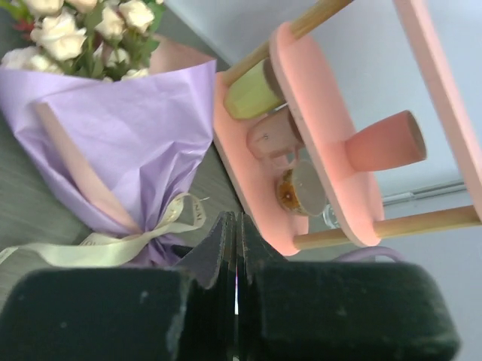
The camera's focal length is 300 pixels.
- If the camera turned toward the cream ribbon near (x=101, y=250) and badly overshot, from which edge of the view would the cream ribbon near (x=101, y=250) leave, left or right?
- Right
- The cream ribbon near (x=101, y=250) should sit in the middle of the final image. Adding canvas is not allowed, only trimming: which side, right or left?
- Right
